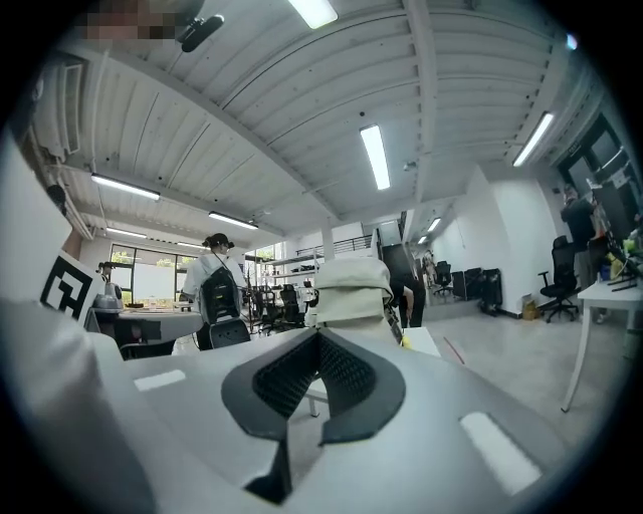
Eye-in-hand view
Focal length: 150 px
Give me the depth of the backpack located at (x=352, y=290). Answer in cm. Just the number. 52.8
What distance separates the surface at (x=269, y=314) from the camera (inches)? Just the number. 122.1
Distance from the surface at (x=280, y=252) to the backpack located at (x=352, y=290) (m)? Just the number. 4.532
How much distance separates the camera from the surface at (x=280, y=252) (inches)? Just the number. 190.1
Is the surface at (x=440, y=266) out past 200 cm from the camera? yes
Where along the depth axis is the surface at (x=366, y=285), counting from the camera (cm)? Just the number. 50.1
